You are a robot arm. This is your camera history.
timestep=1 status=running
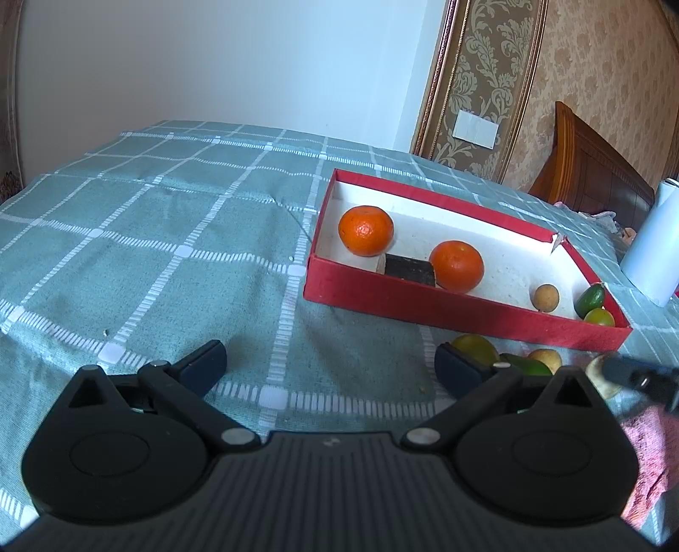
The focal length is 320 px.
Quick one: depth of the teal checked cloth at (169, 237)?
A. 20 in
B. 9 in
B
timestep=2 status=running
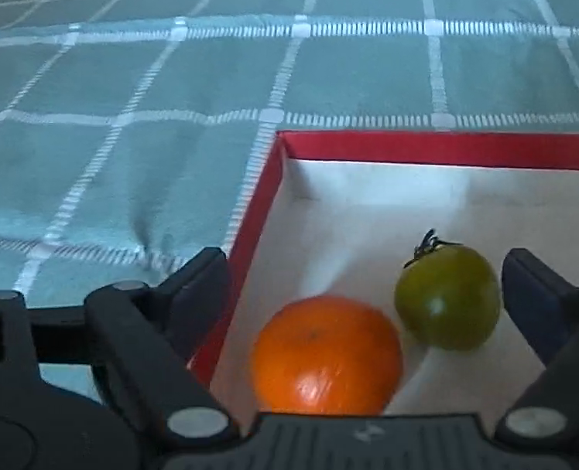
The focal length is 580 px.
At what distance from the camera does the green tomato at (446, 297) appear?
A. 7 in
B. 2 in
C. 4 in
A
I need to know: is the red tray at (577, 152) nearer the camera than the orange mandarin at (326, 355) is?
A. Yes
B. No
B
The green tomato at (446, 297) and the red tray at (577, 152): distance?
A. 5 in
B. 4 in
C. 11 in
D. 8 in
B
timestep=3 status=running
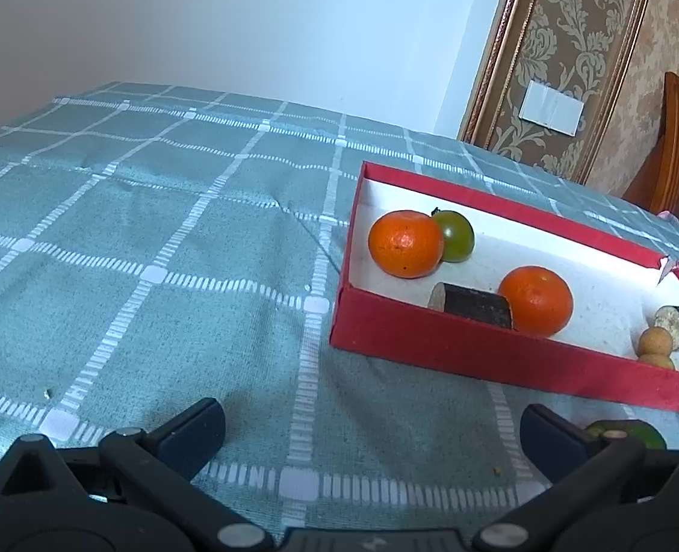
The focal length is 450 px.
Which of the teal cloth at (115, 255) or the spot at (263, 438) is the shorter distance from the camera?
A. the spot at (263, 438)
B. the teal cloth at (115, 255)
A
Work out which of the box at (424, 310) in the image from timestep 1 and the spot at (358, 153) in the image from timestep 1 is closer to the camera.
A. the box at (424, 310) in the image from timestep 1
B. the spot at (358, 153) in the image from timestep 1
A
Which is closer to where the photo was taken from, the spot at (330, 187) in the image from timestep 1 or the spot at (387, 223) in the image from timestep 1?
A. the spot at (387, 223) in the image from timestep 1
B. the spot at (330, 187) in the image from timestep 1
A
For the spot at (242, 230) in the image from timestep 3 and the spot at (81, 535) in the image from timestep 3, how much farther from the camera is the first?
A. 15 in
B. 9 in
B
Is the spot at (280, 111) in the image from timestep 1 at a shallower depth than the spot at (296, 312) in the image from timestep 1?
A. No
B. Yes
A
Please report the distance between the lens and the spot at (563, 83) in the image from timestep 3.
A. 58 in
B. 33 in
B
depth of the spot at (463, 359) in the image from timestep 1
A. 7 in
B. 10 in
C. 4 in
C
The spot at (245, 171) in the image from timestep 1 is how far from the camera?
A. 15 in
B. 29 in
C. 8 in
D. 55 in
A
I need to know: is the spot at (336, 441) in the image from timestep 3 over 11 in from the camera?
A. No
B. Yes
A
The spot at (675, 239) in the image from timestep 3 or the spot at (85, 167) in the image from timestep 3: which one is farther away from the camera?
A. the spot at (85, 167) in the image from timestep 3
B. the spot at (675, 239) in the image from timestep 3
B
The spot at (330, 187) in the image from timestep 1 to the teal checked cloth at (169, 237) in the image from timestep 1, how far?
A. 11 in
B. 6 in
B
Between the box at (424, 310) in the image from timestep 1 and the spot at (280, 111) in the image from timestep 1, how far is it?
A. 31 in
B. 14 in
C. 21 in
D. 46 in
A
